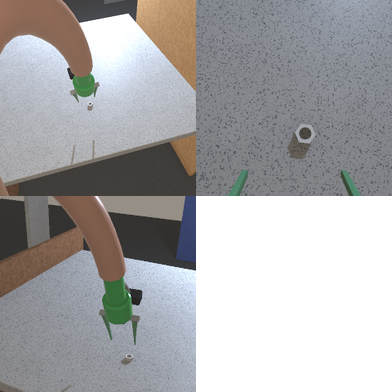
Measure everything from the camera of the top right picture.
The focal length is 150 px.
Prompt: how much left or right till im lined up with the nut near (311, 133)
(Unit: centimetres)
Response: Right by 1.8 centimeters

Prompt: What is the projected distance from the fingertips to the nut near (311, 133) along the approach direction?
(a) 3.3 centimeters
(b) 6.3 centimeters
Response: (b)

